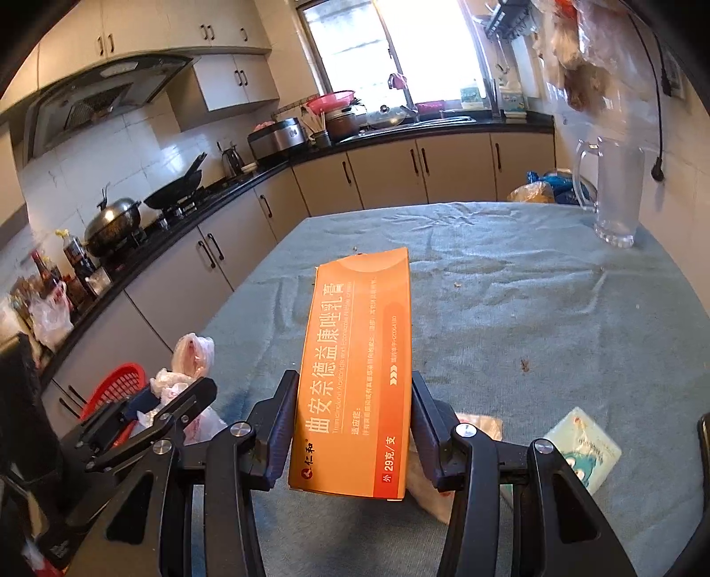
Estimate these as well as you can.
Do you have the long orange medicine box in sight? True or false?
True
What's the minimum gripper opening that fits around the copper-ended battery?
I can't answer that: there isn't a copper-ended battery in the photo.
